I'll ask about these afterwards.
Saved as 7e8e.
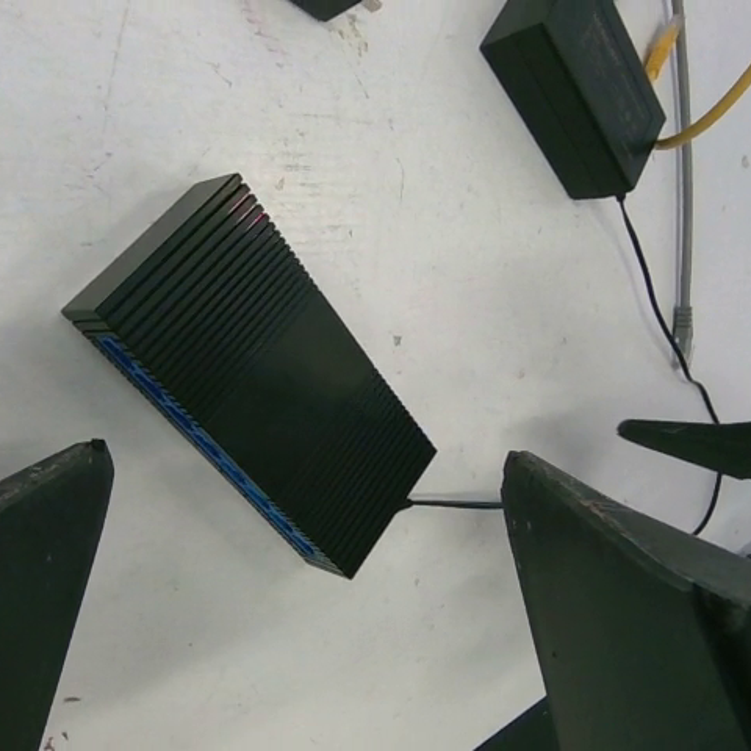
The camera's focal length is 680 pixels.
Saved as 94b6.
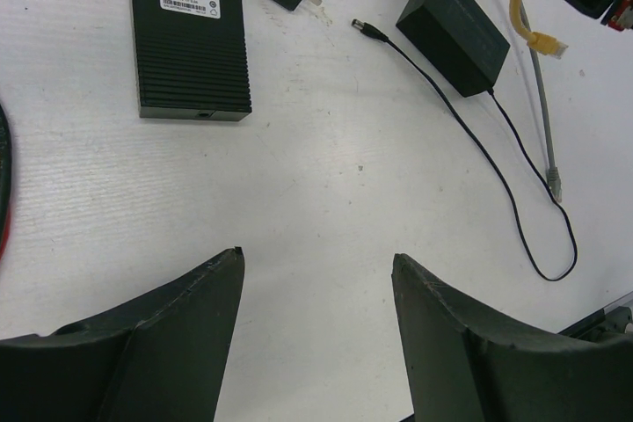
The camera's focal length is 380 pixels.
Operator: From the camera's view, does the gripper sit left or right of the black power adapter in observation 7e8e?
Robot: left
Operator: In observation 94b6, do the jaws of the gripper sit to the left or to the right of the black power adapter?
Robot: right
